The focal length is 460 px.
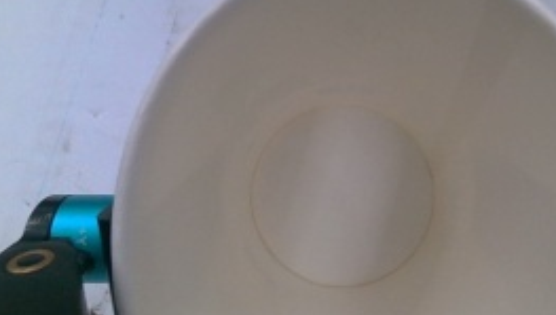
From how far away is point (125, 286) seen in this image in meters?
0.075

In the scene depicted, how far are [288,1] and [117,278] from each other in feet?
0.185

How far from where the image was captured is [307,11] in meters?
0.087

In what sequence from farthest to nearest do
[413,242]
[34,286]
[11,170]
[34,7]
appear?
1. [34,7]
2. [11,170]
3. [413,242]
4. [34,286]

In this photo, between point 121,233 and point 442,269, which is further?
point 442,269

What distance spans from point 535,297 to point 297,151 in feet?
0.199

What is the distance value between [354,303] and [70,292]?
0.066 m

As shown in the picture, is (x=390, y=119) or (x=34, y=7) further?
(x=34, y=7)

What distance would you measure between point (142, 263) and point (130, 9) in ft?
0.606

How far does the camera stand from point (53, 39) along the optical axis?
227 mm

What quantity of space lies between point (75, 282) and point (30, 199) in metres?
0.156

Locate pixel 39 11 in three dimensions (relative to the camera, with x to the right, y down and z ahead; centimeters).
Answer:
(-11.8, -7.3, 23.3)

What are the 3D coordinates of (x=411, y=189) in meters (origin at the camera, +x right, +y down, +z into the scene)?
(0.033, 0.008, 0.112)

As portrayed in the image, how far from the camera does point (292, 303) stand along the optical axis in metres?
0.103

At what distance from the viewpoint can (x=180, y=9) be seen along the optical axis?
0.750 feet

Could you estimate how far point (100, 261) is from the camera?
0.082 m

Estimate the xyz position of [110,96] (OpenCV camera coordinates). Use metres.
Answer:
(-0.076, -0.028, 0.214)

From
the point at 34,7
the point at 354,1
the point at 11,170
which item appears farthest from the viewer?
the point at 34,7

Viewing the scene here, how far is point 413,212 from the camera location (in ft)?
0.365

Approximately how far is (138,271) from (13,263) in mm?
18

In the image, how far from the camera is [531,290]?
0.268 feet

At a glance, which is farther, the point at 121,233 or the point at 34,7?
the point at 34,7

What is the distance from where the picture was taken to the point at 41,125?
212 mm
